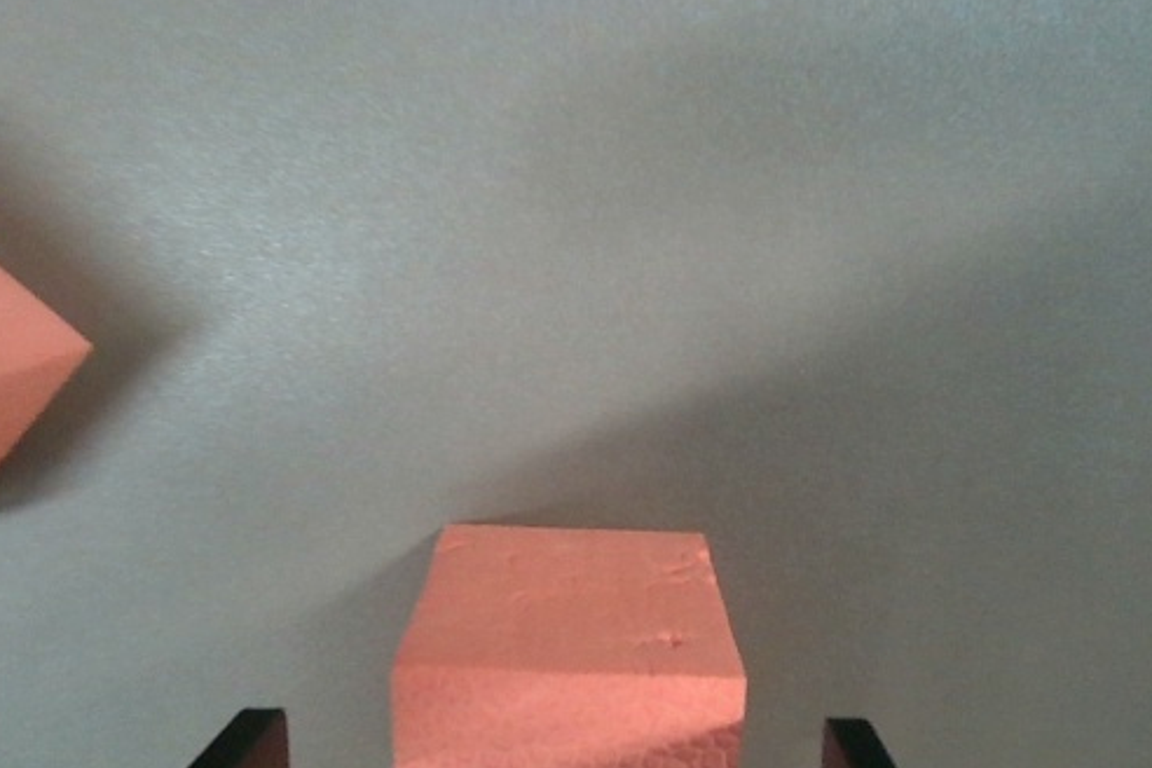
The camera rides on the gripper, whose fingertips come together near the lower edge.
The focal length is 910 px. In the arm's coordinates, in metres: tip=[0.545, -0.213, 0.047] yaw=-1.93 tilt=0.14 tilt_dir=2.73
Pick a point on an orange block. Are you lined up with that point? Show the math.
Orange block: at (567, 670)
Spot straight below the gripper: (556, 765)
Gap right in the picture: about 0.003 m
Gap up in the picture: about 0.023 m
Picture right, in the arm's axes = (cos(yaw), sin(yaw)) = (cos(-1.93), sin(-1.93)) = (-0.352, -0.936)
Picture up, in the arm's axes = (-sin(yaw), cos(yaw)) = (0.936, -0.352)
Move = gap right * picture right + gap up * picture up = 0.003 * (-0.352, -0.936) + 0.023 * (0.936, -0.352) = (0.020, -0.011) m
New position = tip + move = (0.545, -0.213) + (0.020, -0.011) = (0.565, -0.224) m
Distance to move = sqrt(0.020^2 + (-0.011)^2) = 0.023 m
Lined up (within 0.02 m)? 0.023 >= 0.02, so no
